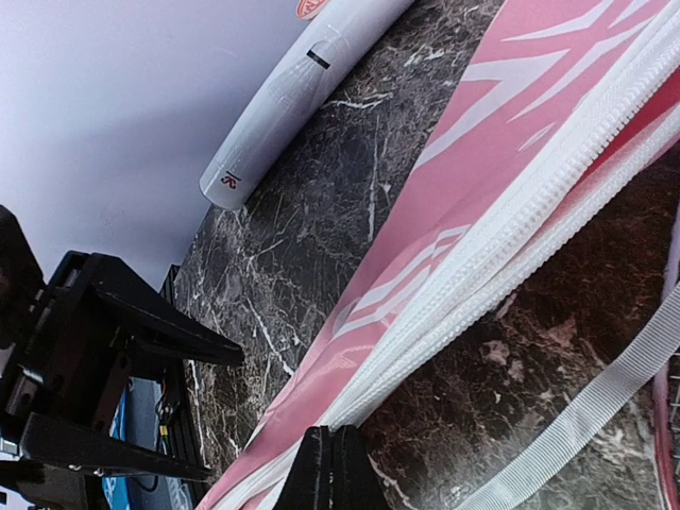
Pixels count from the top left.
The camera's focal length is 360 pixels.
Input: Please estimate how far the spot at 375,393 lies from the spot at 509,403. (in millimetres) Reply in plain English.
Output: As the crow flies, the spot at 375,393 to the spot at 509,403 is 100 millimetres.
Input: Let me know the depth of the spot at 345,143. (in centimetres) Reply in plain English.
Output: The distance from the camera to the spot at 345,143 is 32.2 centimetres.
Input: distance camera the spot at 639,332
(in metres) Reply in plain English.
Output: The estimated depth of the spot at 639,332 from the camera is 0.112 metres.
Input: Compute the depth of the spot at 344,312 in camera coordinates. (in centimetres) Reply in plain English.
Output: Relative to the camera, the spot at 344,312 sits at a depth of 24.8 centimetres.
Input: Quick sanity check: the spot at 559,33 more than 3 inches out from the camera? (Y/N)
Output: Y.
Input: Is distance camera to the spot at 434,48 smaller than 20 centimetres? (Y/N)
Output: N.
